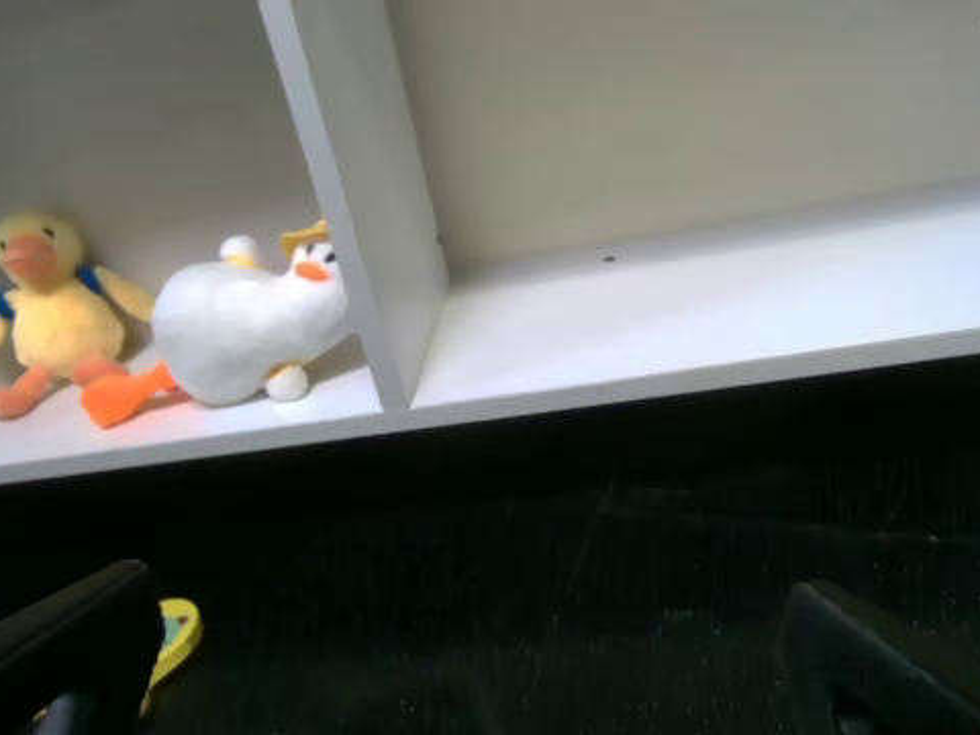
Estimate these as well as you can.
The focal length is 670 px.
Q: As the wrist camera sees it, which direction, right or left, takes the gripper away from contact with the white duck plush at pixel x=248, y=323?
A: right
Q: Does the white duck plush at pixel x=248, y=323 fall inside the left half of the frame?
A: yes
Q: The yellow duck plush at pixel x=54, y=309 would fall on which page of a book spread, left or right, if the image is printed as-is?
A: left
